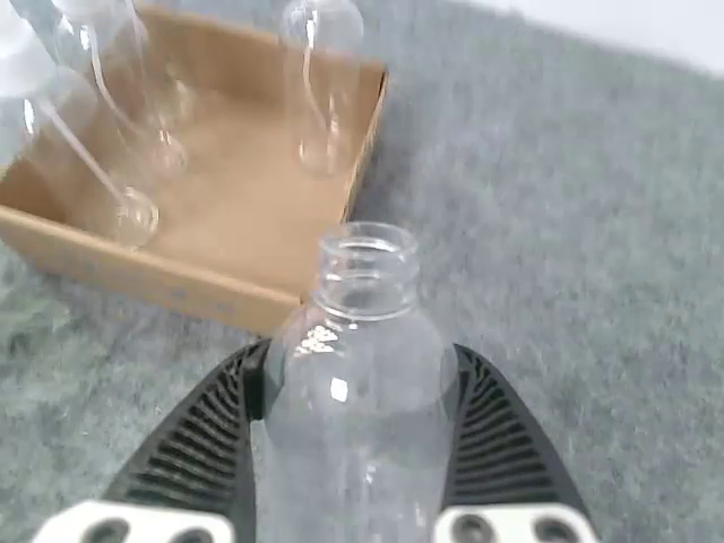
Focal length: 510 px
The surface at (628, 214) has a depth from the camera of 13 inches.
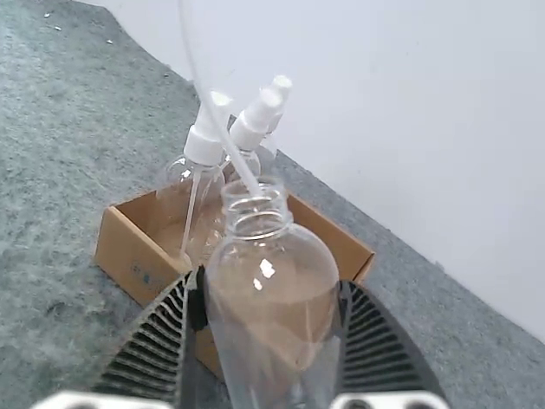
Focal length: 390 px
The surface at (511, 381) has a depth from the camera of 14 inches.
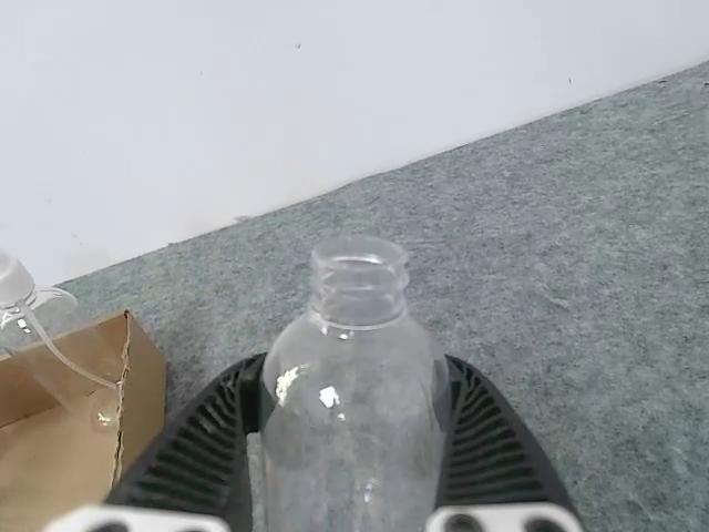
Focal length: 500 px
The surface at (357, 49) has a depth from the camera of 16 inches.
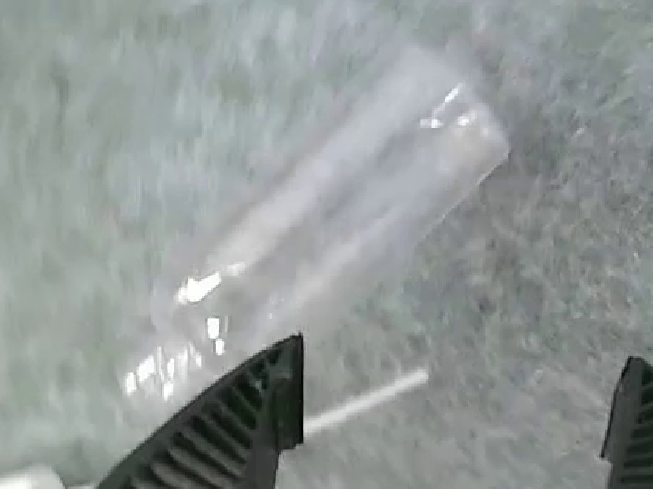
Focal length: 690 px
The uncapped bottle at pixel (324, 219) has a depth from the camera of 8 inches.
